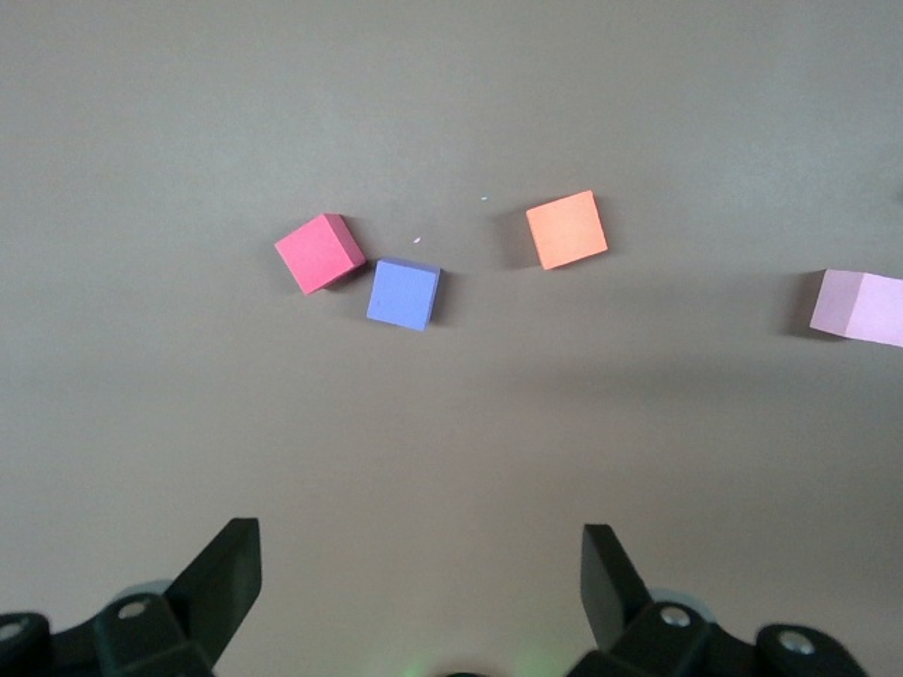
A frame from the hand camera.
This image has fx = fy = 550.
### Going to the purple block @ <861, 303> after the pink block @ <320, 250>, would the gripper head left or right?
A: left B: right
B

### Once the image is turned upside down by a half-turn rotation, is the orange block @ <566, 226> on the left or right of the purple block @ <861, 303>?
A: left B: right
B

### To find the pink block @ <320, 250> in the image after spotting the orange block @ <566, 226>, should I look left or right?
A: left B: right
A

